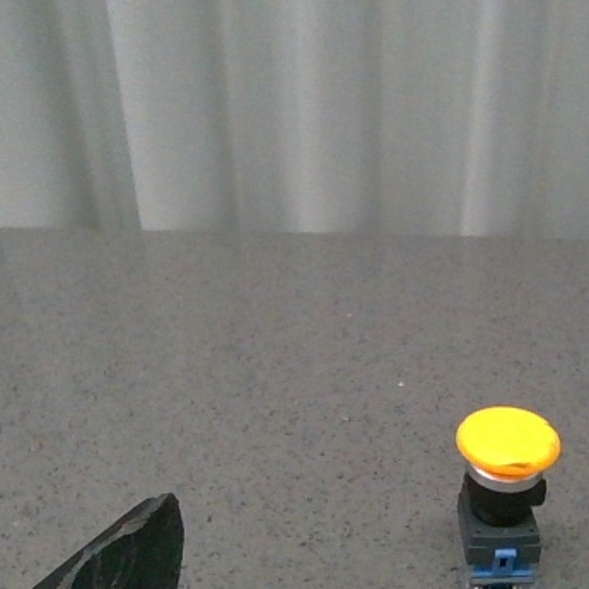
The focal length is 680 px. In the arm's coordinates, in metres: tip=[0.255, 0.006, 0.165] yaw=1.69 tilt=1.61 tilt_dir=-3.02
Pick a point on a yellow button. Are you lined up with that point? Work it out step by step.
Yellow button: pixel (507, 443)
Where the gripper would land, going straight down: below the image
Gap right in the image ≈ 0.036 m
Gap up in the image ≈ 0.129 m
Image right, in the arm's axes = (cos(yaw), sin(yaw)) = (cos(1.69), sin(1.69)) = (-0.119, 0.993)
Image up, in the arm's axes = (-sin(yaw), cos(yaw)) = (-0.993, -0.119)
Move = gap right × image right + gap up × image up = 0.036 × (-0.119, 0.993) + 0.129 × (-0.993, -0.119) = (-0.132, 0.020) m
New position = tip + move = (0.255, 0.006) + (-0.132, 0.020) = (0.123, 0.026) m
Length of the move = √((-0.132)² + 0.020²) = 0.134 m
Lined up (within 0.02 m)? 0.134 ≥ 0.02, so no
